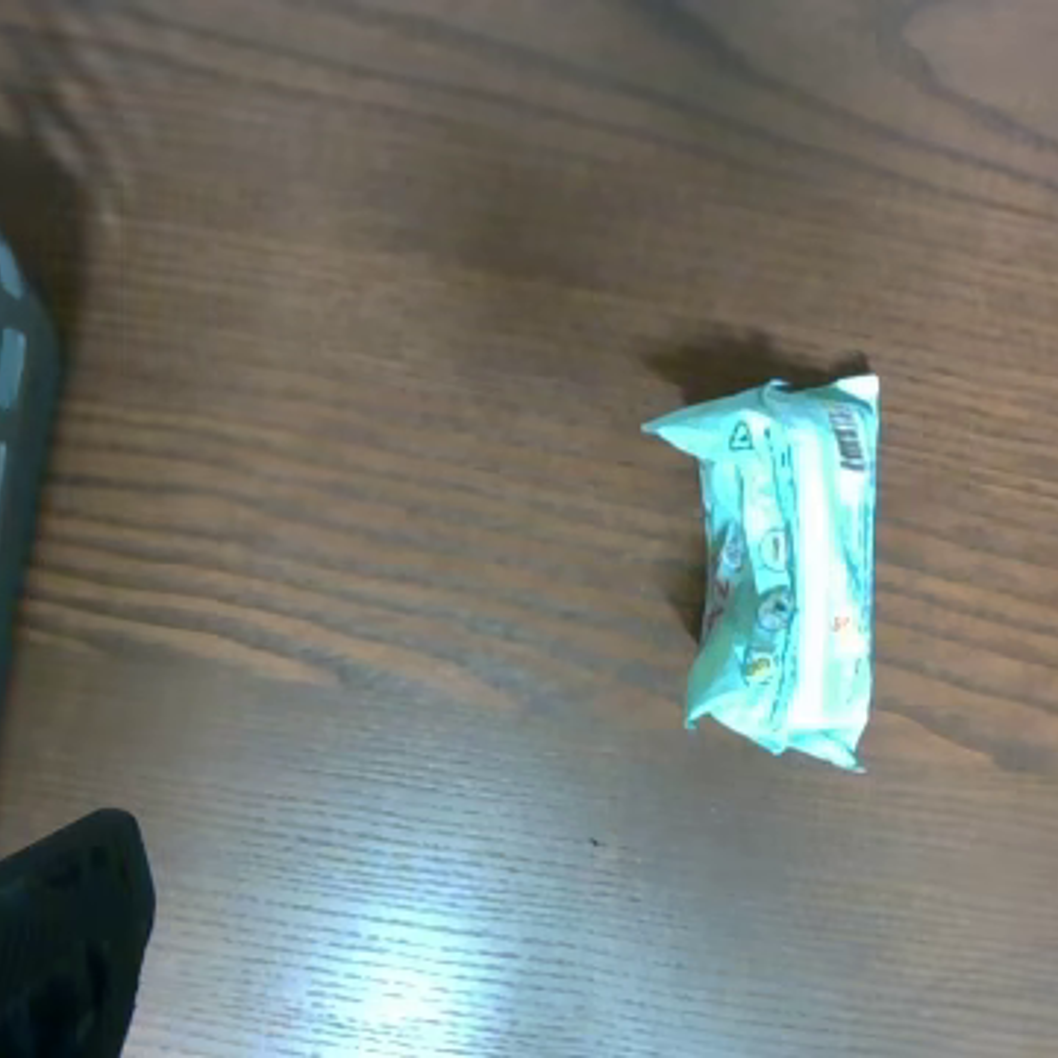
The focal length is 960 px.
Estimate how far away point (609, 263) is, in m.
0.324
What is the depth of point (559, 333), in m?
0.322
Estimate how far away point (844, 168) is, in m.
0.331
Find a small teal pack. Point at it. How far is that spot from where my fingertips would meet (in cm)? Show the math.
Where the fingertips would meet: pixel (591, 868), depth ≈ 9.5 cm
Small teal pack: pixel (780, 442), depth ≈ 28.1 cm
Ahead = object depth − fingertip depth = 28.1 − 9.5 = 18.6 cm
Right of the fingertips ≈ 5.3 cm
Down from the fingertips ≈ -6.0 cm
Total distance = √(ahead² + right² + down²) = √(18.6² + 5.3² + (-6.0)²) = 20.2 cm
